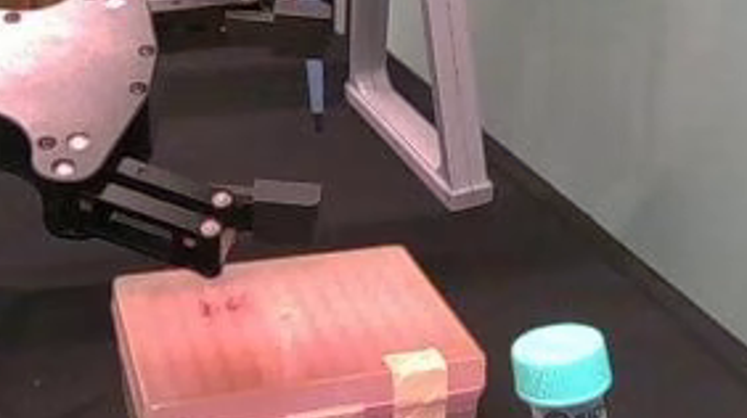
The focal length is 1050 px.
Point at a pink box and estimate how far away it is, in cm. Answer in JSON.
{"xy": [260, 358], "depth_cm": 34.6}
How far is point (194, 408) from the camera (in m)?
0.326
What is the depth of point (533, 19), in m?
1.280
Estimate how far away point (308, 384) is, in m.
0.337
